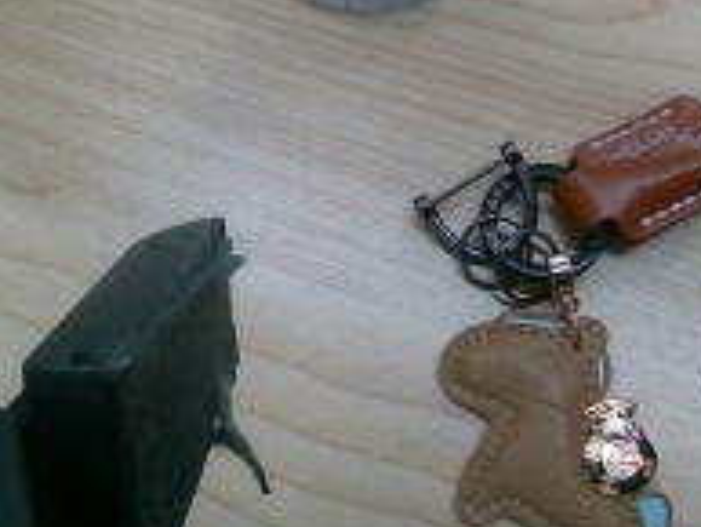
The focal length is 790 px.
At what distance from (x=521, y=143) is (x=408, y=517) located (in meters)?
0.085

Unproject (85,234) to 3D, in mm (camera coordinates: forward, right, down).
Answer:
(179, -58, -7)

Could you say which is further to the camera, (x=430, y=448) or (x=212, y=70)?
(x=212, y=70)

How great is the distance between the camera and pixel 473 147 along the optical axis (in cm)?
17.8

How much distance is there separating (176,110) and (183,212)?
25mm

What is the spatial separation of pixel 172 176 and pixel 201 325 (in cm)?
10.1

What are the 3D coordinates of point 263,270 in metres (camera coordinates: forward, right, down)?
(0.174, -0.018, 0.001)

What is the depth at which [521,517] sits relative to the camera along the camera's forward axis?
0.155 metres

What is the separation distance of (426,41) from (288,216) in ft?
0.177

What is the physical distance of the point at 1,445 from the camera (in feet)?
0.220

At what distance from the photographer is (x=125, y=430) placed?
0.070 metres

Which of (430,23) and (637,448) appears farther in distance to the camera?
(430,23)

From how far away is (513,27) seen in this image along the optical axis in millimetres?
186

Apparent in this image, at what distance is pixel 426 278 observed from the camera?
6.74 inches

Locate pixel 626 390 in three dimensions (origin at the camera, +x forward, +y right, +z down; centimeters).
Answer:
(16.2, 5.8, 2.7)

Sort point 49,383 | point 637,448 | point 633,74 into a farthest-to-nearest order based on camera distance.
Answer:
1. point 633,74
2. point 637,448
3. point 49,383

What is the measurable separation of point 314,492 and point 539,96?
0.101 metres

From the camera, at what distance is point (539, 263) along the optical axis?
166 mm

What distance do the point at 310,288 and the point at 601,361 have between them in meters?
0.063

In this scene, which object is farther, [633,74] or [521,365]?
[633,74]

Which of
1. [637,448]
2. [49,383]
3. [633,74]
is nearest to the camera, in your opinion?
[49,383]

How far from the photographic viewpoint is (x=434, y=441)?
0.531ft

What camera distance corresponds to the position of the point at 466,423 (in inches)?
6.39
